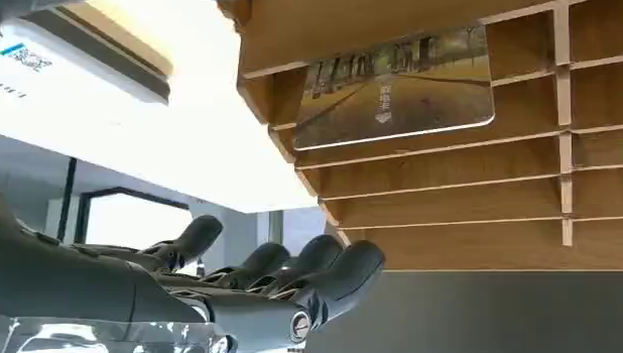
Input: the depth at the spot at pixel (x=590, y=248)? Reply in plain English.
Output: The spot at pixel (x=590, y=248) sits about 19.1 cm away.
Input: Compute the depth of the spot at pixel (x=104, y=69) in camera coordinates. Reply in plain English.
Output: Roughly 24.7 cm.
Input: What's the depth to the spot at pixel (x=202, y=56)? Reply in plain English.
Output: About 27.5 cm.
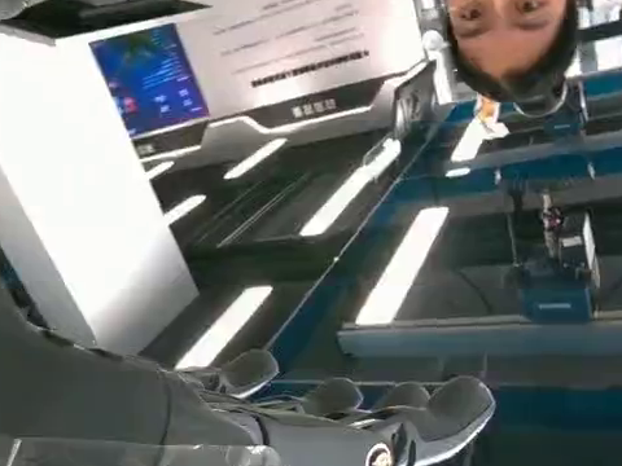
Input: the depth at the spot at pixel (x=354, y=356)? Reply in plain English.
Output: The spot at pixel (x=354, y=356) sits about 269.3 cm away.
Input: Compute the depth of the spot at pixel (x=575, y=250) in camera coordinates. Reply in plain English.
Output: Roughly 192.4 cm.
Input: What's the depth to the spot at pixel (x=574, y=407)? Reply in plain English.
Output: About 194.1 cm.
